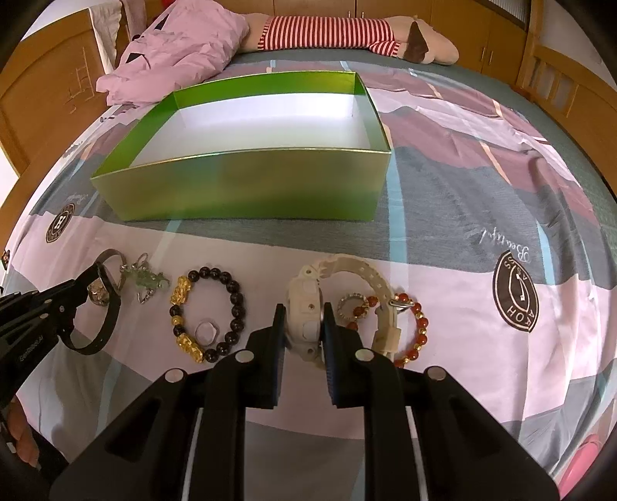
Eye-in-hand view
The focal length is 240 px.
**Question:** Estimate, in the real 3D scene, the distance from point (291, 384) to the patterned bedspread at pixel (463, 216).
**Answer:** 21 centimetres.

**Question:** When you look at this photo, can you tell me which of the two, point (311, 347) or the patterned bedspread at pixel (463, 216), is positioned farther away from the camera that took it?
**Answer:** The patterned bedspread at pixel (463, 216).

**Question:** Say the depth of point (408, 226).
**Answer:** 20 centimetres.

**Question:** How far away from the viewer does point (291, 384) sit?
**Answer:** 13 centimetres.

